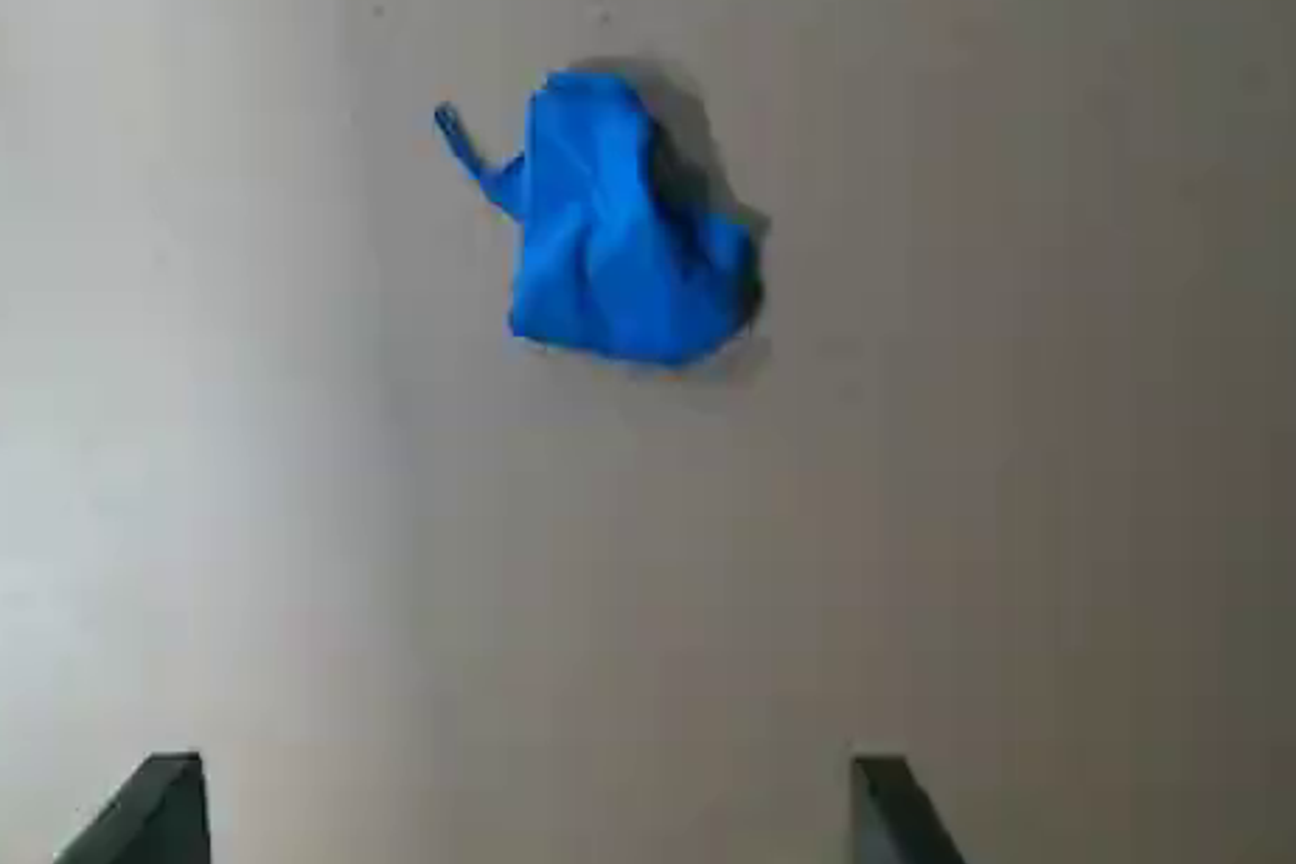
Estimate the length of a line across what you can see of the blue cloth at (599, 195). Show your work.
Actual size: about 15.5 cm
Opposite edges: (556, 75), (660, 363)
Size in pixels = sqrt((660 - 556)^2 + (363 - 75)^2) = 306 px
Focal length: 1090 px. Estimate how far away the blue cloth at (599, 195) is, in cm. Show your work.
Depth = focal length * actual size / size in pixels = 1090 * 15.5 / 306 = 55.2 cm
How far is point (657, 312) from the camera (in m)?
0.56
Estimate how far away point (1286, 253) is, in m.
0.58
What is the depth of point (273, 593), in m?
0.62
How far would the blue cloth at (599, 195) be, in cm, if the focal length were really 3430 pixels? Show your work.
Depth = focal length * actual size / size in pixels = 3430 * 15.5 / 306 = 173.7 cm
